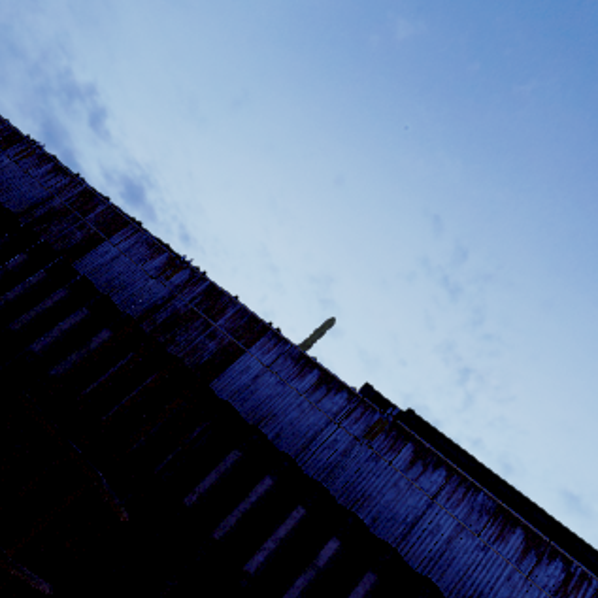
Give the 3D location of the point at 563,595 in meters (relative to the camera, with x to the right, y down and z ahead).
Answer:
(3.67, 4.16, 8.63)

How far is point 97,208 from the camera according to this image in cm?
1286

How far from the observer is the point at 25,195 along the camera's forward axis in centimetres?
1304

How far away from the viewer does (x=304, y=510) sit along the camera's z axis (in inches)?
267

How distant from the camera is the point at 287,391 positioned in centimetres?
1040

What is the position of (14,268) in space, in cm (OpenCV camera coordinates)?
(-422, -45, 875)

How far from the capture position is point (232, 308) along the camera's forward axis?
11.4m

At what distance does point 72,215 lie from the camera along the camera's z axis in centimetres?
1273

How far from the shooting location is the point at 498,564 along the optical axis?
884 centimetres

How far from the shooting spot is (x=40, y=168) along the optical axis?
13.6m

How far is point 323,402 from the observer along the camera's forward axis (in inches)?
405

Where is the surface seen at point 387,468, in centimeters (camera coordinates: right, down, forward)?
(136, 268, 962)
